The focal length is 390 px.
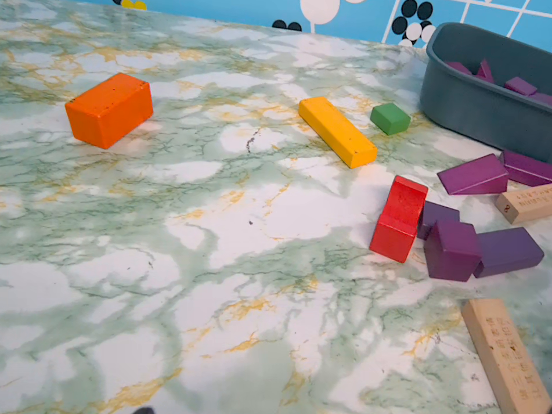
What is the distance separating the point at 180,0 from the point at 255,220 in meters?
0.366

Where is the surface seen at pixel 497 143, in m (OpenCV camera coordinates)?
(0.238, -0.064, 0.386)

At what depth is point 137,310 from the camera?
0.241 meters

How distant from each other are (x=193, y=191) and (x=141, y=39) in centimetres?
24.5

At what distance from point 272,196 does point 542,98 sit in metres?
0.333

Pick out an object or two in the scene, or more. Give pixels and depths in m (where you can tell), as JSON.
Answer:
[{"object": "red arch block", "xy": [397, 216]}, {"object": "orange block", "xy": [109, 110], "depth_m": 0.323}, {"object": "storage bin", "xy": [513, 126], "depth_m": 0.364}]

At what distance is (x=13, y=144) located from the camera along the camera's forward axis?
331mm

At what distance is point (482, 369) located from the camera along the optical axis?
0.223m

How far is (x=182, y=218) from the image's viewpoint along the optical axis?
29.2cm

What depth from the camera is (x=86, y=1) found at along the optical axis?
0.528 meters

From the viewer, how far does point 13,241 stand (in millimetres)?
270

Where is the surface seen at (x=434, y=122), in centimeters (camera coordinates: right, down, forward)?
(17.8, -8.9, 41.3)

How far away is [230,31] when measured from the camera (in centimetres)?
51.8

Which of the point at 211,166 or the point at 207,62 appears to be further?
the point at 207,62

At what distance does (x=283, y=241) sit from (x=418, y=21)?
44.7 centimetres

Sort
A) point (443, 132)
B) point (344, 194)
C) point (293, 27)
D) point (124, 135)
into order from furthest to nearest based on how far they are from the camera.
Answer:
point (293, 27), point (443, 132), point (124, 135), point (344, 194)

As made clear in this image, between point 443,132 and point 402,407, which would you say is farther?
point 443,132

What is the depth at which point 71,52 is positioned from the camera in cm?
43.4
